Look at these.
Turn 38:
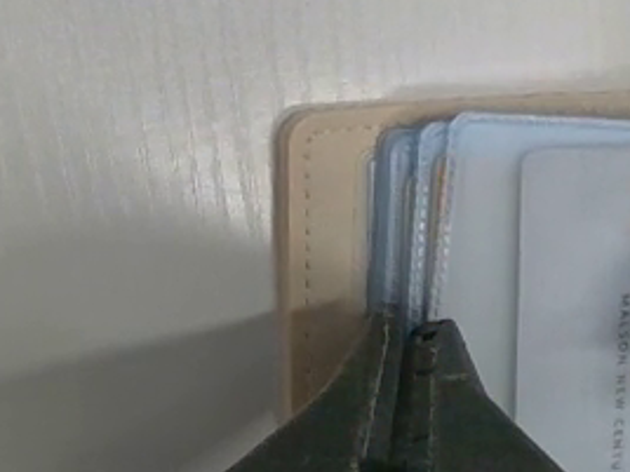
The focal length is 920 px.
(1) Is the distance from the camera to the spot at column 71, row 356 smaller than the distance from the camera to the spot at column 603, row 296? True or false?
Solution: true
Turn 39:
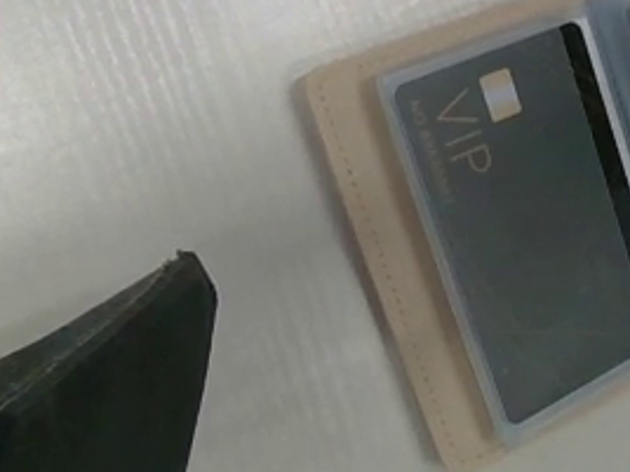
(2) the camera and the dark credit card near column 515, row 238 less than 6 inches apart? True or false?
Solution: false
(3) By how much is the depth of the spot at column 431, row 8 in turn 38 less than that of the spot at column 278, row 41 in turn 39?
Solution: 2.6 inches
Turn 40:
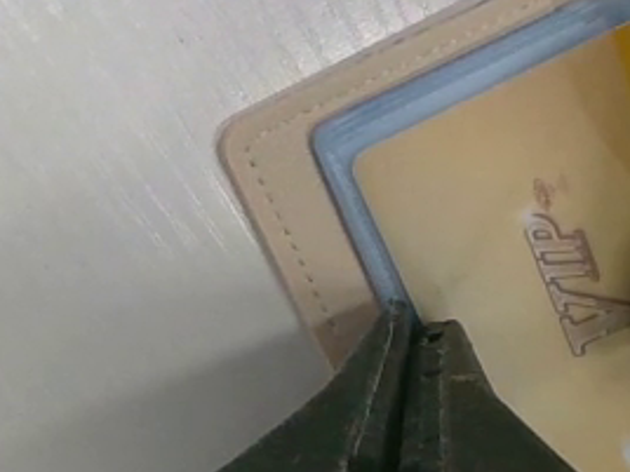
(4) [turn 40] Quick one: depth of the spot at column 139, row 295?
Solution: 5.6 inches
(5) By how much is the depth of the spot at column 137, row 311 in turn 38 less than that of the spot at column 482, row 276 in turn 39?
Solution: 3.0 inches
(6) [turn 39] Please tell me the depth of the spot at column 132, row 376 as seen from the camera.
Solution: 4.9 inches
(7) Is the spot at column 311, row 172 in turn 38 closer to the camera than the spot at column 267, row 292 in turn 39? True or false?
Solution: true
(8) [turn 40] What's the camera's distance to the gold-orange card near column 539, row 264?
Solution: 6.1 inches
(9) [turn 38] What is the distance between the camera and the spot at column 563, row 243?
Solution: 6.2 inches
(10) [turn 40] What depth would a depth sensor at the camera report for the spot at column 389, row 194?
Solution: 5.8 inches
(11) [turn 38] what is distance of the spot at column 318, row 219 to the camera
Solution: 5.8 inches
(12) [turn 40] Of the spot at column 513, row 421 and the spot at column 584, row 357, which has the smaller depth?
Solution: the spot at column 513, row 421
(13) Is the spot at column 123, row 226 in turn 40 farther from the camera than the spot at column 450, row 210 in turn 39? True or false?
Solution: false
